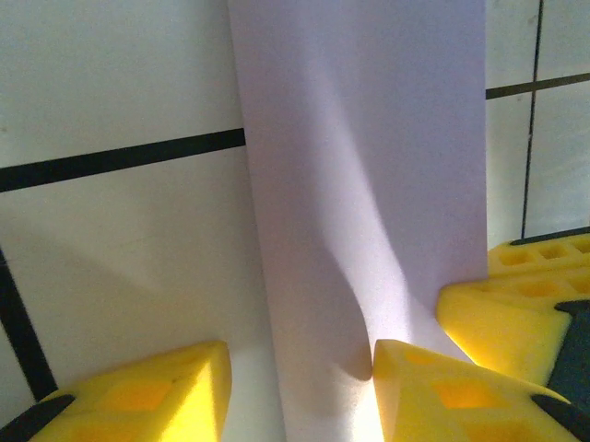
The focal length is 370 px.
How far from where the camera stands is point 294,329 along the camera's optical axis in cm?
10.2

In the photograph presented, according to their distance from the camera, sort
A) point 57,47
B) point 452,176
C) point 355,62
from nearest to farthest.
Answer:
point 57,47 → point 355,62 → point 452,176

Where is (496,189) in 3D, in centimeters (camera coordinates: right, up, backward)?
(8.9, 1.5, -15.9)

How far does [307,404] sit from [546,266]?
91 mm

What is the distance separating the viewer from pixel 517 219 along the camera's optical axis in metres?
0.177

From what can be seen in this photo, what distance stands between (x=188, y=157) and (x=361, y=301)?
66mm

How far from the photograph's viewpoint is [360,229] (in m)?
0.104

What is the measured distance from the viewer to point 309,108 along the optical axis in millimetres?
88

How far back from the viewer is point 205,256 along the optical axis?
85mm

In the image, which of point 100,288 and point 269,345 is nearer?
point 100,288

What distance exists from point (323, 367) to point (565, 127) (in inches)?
7.19

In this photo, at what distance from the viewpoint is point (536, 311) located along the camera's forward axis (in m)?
0.099

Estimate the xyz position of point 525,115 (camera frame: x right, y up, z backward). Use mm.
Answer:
(103, 48, -161)

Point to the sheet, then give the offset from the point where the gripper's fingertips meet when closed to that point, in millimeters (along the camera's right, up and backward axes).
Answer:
(369, 138), offset (19, 57, -6)

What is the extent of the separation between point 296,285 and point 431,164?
0.186 feet

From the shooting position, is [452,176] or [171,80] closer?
[171,80]

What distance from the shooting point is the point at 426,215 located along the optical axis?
11.7cm

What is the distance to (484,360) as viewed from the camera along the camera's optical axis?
11.4 cm
